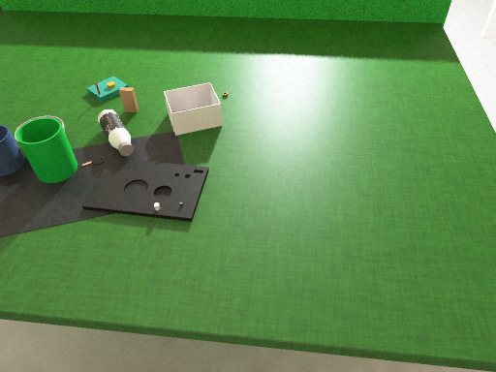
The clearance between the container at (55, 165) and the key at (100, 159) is 9 mm.
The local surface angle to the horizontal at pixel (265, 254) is 0 deg.
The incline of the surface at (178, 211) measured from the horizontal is 2 deg.
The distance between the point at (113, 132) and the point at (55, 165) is 142 mm.
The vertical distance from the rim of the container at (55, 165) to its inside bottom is 101 mm.
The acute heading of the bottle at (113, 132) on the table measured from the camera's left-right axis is 60 deg.
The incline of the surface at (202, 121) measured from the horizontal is 90 deg.
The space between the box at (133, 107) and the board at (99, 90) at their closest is 73 mm.
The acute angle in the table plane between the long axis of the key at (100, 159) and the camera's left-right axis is 26 deg.
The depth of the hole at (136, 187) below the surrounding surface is 4 mm.
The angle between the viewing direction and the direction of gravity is 45 deg.
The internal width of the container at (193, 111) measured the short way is 95 mm.
